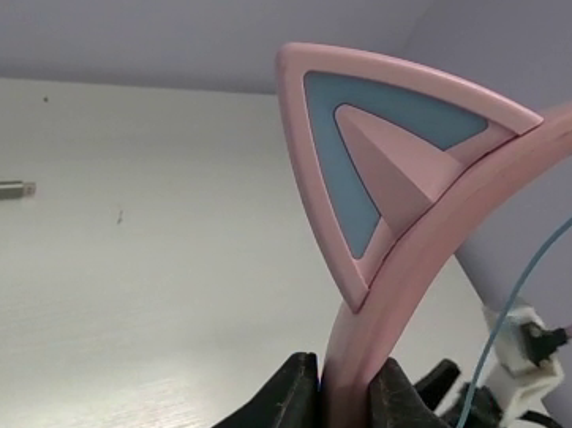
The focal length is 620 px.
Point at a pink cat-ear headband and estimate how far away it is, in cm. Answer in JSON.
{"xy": [406, 152], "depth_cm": 12.1}
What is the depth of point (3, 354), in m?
0.500
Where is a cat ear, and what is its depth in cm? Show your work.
Pixel: (383, 128)
Opposite edges: (282, 49), (435, 202)
Size in pixels = sqrt((435 - 282)^2 + (202 - 49)^2) = 216 px
Actual size: about 4.1 cm
Depth = focal length * actual size / size in pixels = 620 * 4.1 / 216 = 11.8 cm
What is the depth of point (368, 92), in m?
0.119
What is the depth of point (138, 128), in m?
0.703
